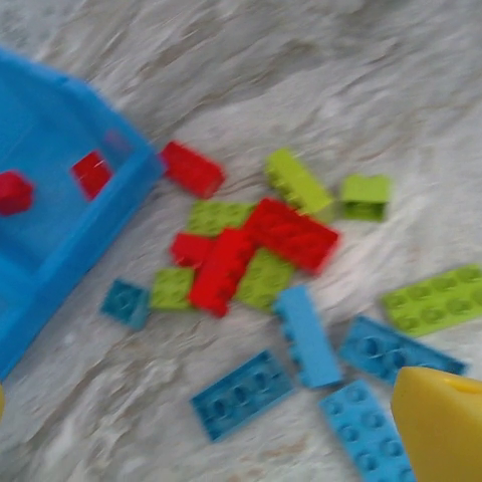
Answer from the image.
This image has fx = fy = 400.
Suppose the image were accidentally flipped top-to-bottom. On which side of centre would the lime green lego at [460, 295] then be, right or left? Right.
If this photo were flipped top-to-bottom, would the blue brick at [259, 384] appear to the left or right of the lime green lego at [460, 295]? Left.
